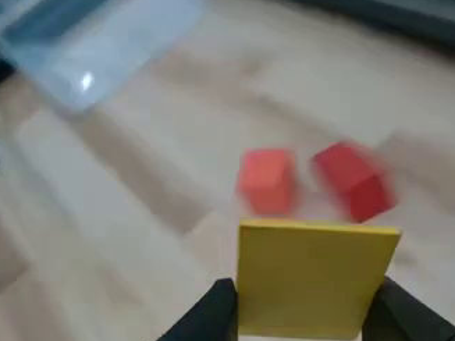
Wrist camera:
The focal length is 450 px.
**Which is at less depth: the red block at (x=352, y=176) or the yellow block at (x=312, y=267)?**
the yellow block

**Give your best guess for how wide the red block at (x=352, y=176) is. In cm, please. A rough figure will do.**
3 cm

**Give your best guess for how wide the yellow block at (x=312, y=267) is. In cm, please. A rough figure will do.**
3 cm

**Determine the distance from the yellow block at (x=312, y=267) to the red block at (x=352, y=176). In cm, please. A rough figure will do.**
19 cm

